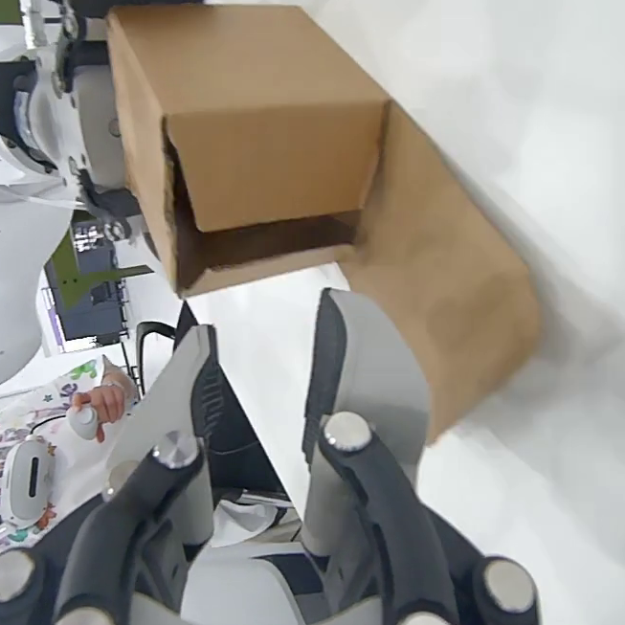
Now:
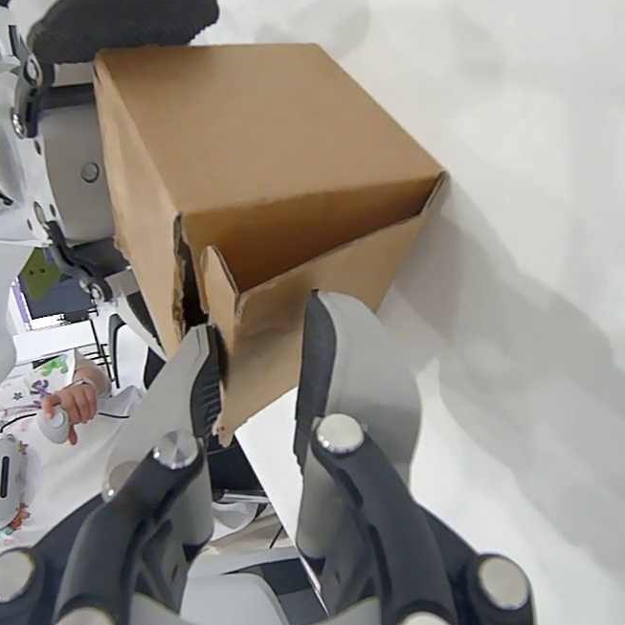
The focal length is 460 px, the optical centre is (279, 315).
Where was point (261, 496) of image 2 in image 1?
[283, 499]
